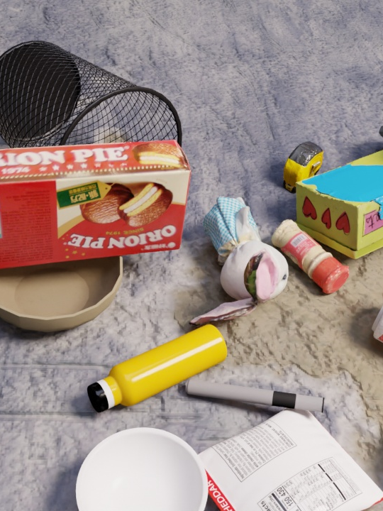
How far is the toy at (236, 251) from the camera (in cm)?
78.1
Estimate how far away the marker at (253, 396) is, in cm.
65.9
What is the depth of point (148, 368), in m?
0.638
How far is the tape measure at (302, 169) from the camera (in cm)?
94.2
